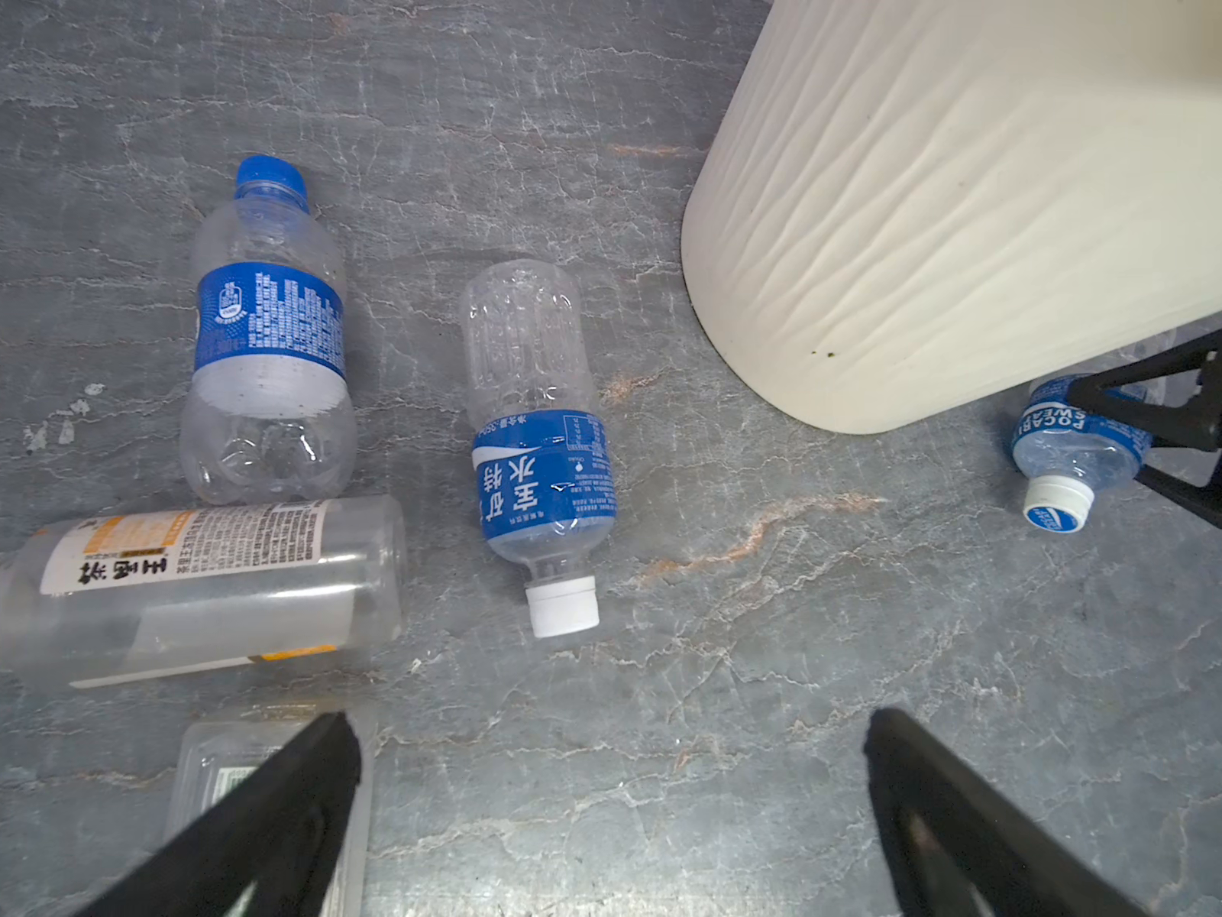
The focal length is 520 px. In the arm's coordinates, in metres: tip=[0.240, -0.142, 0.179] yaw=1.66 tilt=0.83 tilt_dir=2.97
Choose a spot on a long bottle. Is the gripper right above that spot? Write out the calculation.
Long bottle: pixel (541, 460)
Going straight down, the gripper lands at: (500, 683)
Gap right in the image ≈ 0.007 m
Gap up in the image ≈ 0.085 m
Image right, in the arm's axes = (cos(yaw), sin(yaw)) = (cos(1.66), sin(1.66)) = (-0.089, 0.996)
Image up, in the arm's axes = (-sin(yaw), cos(yaw)) = (-0.996, -0.089)
Move = gap right × image right + gap up × image up = 0.007 × (-0.089, 0.996) + 0.085 × (-0.996, -0.089) = (-0.085, -0.001) m
Goal = tip + move = (0.240, -0.142) + (-0.085, -0.001) = (0.155, -0.143) m
Length of the move = √((-0.085)² + (-0.001)²) = 0.085 m
Lined up (within 0.02 m)? 0.085 ≥ 0.02, so no
